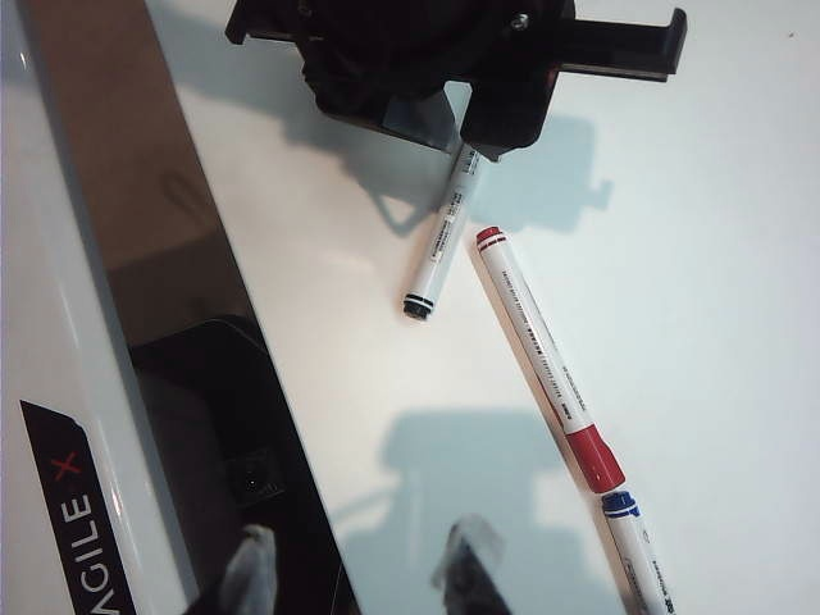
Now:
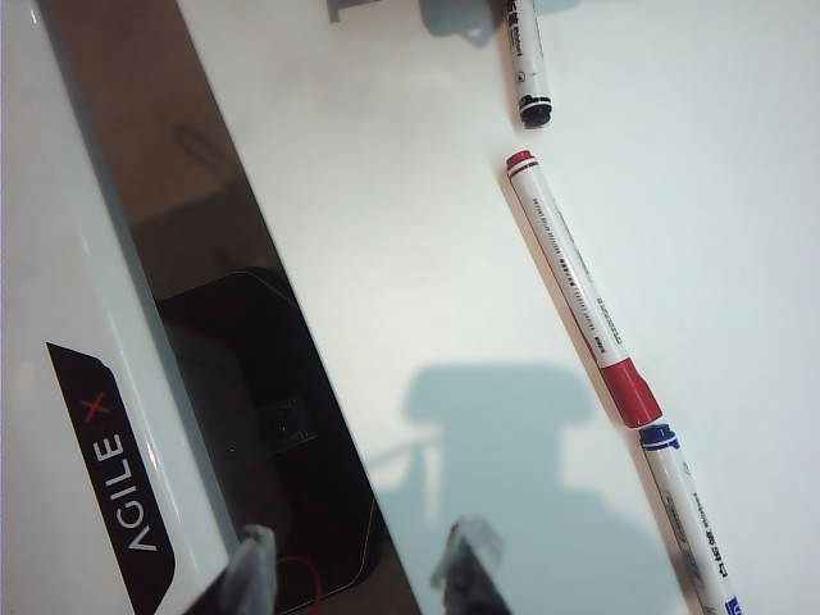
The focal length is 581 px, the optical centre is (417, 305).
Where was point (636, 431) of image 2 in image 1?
[598, 497]
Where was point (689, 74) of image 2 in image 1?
[646, 160]
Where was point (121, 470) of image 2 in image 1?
[87, 532]
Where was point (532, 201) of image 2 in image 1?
[501, 273]
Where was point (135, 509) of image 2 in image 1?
[100, 572]
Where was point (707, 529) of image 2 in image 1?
[666, 597]
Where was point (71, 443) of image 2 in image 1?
[39, 506]
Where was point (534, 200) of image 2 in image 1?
[503, 272]
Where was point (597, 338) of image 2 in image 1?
[564, 405]
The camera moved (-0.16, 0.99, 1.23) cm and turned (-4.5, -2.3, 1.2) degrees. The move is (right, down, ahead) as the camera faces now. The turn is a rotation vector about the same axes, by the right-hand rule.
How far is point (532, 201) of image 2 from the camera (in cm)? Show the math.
Same point in image 1: (501, 273)
Lens distortion: small
With the camera's turn undone = (501, 273) rotated by (4.5, 2.3, -1.2) degrees = (525, 225)
Parallax in y = 225 - 201 = 24 px
Pixels from centre = 225 - 305 = -80 px
Depth = (focal length · move down - pixels from centre · move ahead) / parallax = (581 · 0.99 - (-80) · 1.23) / 24 = (575.19 - (-98.4)) / 24 = 673.59 / 24 = 28.1 cm
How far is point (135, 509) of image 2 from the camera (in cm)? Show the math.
Same point in image 1: (100, 572)
Lens distortion: small
With the camera's turn undone = (100, 572) rotated by (4.5, 2.3, -1.2) degrees = (144, 520)
Parallax in y = 520 - 509 = 11 px
Pixels from centre = 520 - 305 = 215 px
Depth = (focal length · move down - pixels from centre · move ahead) / parallax = (581 · 0.99 - 215 · 1.23) / 11 = (575.19 - 264.45) / 11 = 310.74 / 11 = 28.2 cm
